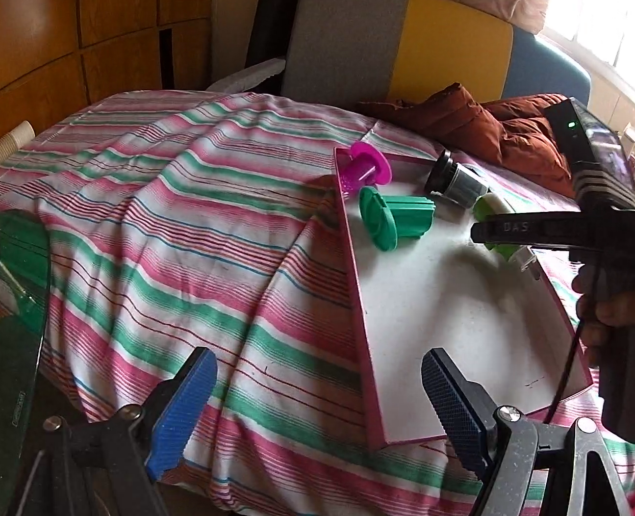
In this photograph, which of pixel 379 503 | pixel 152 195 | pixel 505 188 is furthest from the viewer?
pixel 505 188

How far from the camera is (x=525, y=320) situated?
0.220 metres

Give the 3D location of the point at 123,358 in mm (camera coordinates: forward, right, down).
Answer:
(164, -130, 66)

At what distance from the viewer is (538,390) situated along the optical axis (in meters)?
0.173

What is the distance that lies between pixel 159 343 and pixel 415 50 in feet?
3.436

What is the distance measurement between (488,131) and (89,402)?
1.982 ft

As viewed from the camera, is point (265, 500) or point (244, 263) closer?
point (265, 500)

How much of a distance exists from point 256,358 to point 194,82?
1381 millimetres

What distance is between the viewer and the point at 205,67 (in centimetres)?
115.1

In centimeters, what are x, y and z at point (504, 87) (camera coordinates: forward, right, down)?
(75.1, 62.7, -58.2)

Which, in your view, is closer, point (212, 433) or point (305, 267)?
point (212, 433)

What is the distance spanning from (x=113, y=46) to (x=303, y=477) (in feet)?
3.791

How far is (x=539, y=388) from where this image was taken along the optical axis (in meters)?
0.174

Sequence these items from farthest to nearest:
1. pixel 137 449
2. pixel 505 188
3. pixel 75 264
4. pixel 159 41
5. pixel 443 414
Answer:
pixel 159 41, pixel 505 188, pixel 75 264, pixel 443 414, pixel 137 449

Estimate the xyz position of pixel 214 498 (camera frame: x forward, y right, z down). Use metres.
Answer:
(0.129, -0.062, 0.143)

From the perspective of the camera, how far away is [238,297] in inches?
8.38

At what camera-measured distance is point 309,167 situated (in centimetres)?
35.3

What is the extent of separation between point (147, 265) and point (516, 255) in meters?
0.317

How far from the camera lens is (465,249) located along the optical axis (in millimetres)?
273

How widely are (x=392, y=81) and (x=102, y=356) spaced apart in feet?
3.425

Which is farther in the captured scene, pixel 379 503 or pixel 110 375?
pixel 110 375

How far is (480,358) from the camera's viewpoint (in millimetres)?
193

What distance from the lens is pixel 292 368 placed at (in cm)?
18.0
